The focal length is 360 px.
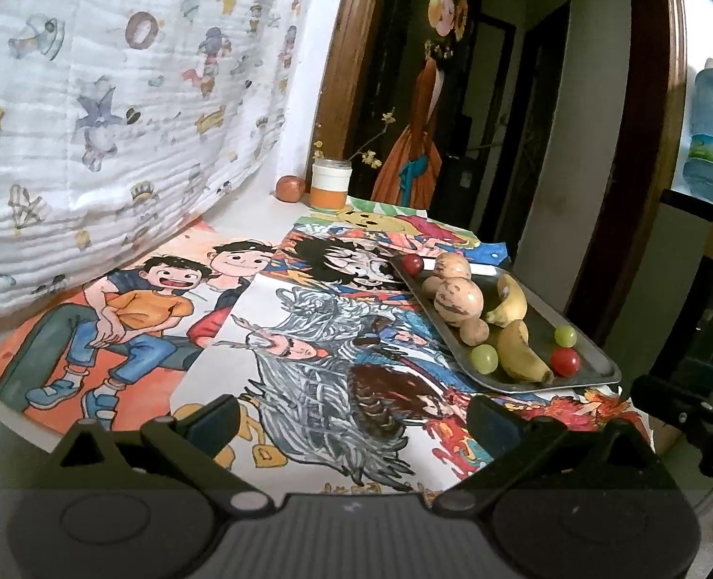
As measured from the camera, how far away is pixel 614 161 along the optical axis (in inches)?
35.64

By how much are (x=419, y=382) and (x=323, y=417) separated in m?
0.079

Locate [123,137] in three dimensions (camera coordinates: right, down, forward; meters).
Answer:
(-0.192, -0.131, 0.229)

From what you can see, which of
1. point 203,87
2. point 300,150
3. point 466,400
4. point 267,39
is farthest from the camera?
point 300,150

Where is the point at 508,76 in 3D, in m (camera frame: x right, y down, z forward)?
(1.164, -1.656, 2.185)

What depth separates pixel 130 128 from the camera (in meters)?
0.233

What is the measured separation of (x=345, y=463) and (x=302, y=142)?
2.499 ft

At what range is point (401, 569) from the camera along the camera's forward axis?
4.0cm

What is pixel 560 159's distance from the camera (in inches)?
57.52

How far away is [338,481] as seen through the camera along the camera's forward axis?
0.511 ft

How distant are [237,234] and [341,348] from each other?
30.3 cm

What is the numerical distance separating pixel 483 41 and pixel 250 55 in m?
2.640

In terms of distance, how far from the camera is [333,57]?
69.3cm

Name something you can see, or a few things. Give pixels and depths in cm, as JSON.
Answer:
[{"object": "printed cloth", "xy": [110, 123], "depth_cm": 20.8}, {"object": "red apple", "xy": [290, 188], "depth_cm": 74.1}, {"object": "metal tray", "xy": [589, 358], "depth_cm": 33.8}]

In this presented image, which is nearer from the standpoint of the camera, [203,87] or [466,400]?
[466,400]

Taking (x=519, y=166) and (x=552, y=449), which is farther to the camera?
(x=519, y=166)

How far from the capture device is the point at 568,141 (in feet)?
4.520

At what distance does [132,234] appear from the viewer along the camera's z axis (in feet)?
0.922
